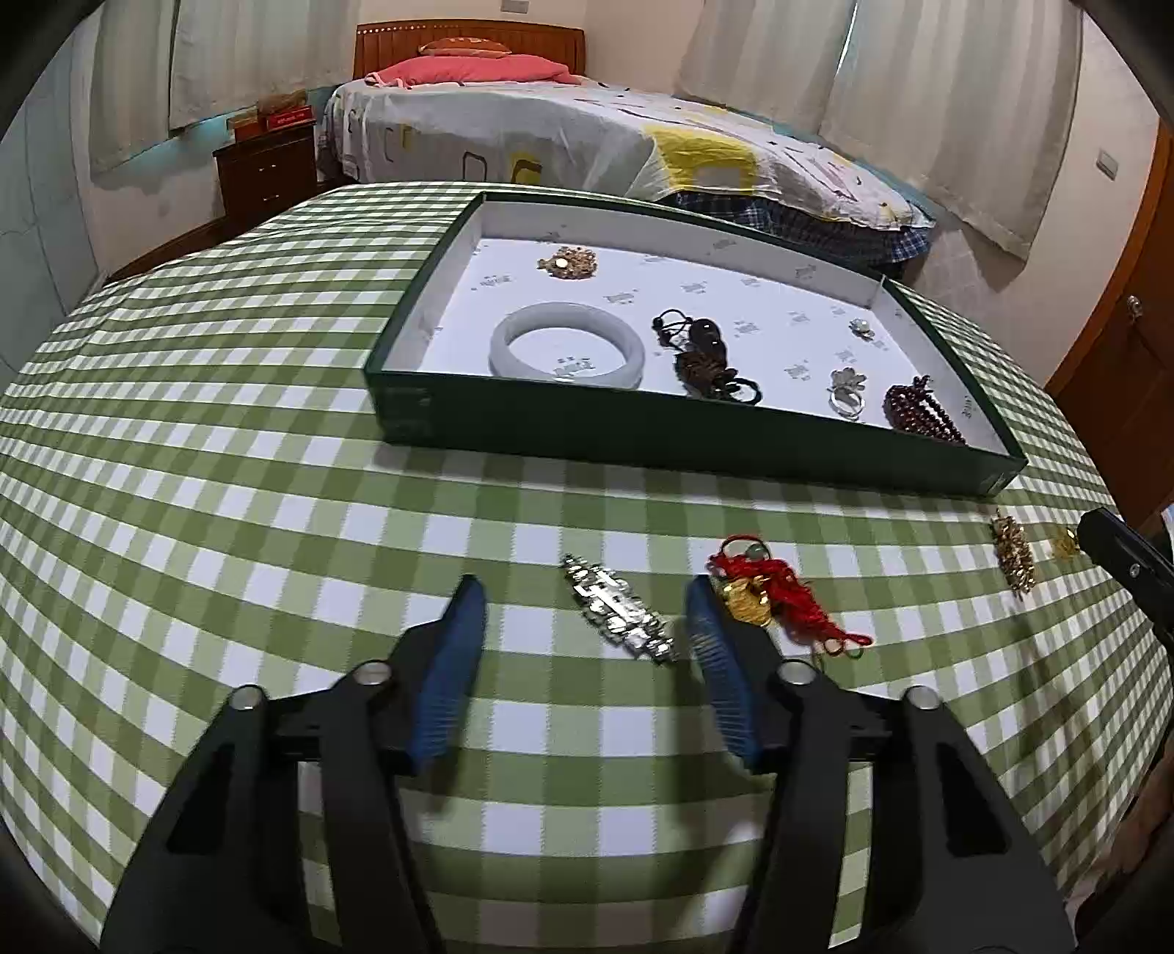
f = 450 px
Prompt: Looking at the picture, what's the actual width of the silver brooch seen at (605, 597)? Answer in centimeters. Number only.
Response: 1.4

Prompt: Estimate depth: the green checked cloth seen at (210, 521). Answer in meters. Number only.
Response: 0.123

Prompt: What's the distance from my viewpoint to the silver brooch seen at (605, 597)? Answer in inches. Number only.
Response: 5.1

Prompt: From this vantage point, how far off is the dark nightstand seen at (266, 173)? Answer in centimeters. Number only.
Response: 121.2

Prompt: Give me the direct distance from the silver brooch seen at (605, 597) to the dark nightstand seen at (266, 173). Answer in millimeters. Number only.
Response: 2164

